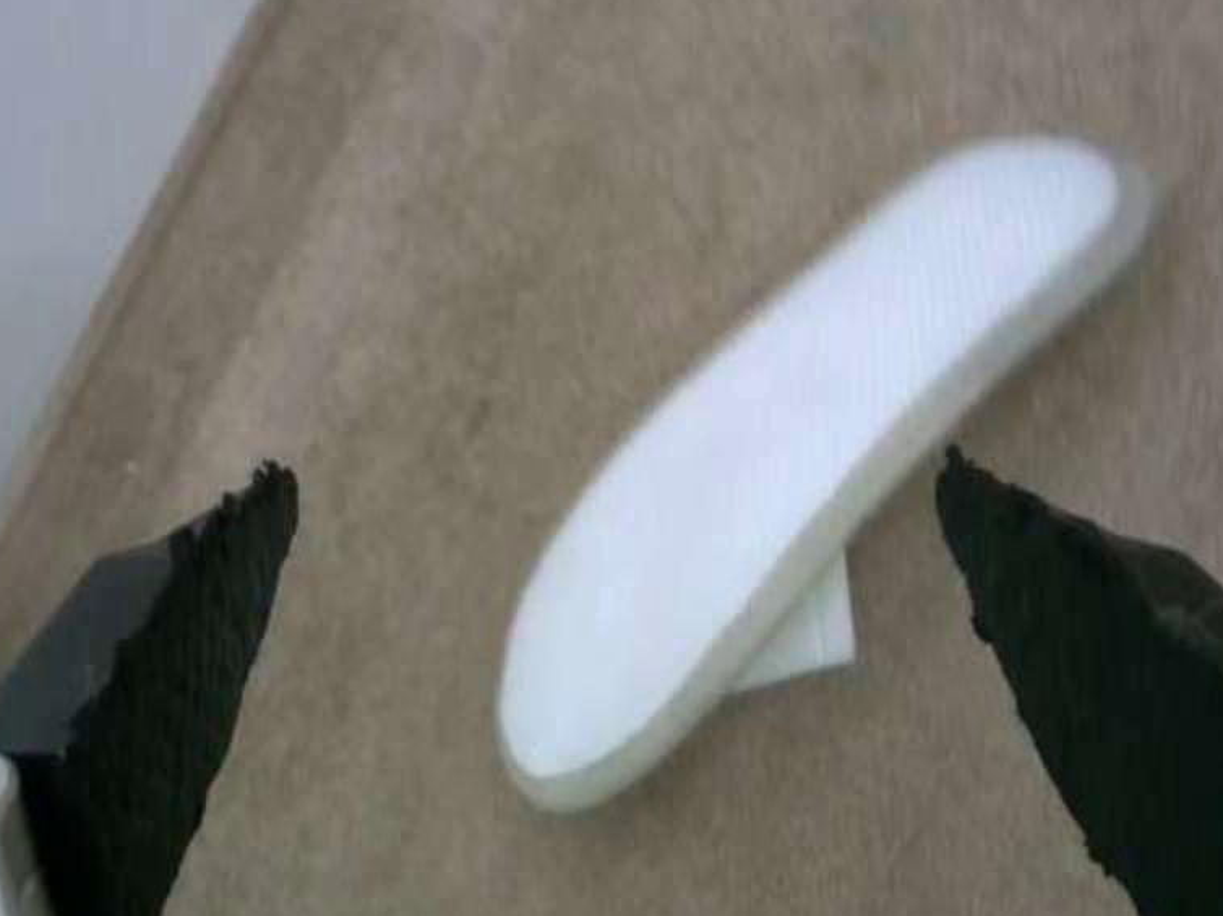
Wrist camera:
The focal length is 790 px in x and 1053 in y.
Query: What's the camera's distance to the flat white slipper seen at (818, 446)? Tell me briefly.
Result: Close to 25.2 centimetres.
Query: What's the minimum gripper opening that fits around the flat white slipper seen at (818, 446)? Tell me briefly.
Result: I'd estimate 8.1 centimetres.
